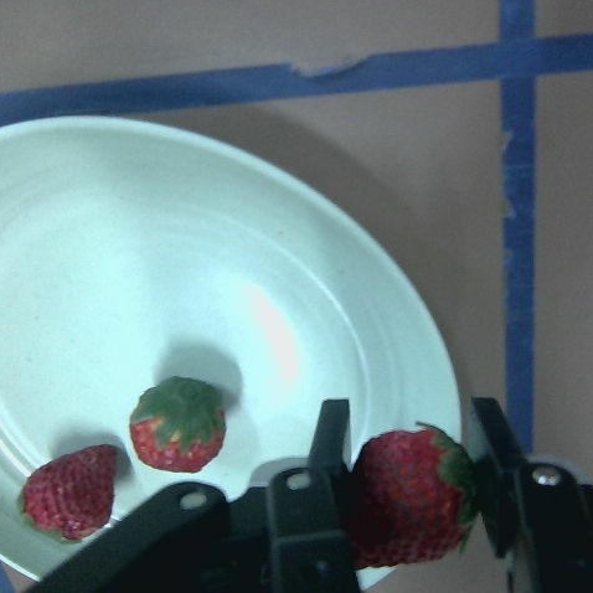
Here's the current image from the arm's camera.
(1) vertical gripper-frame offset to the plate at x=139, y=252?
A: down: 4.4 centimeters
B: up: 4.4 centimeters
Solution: B
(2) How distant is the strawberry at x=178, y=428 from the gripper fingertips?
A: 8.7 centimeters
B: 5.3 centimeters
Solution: A
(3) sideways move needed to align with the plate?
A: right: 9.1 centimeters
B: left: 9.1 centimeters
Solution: B
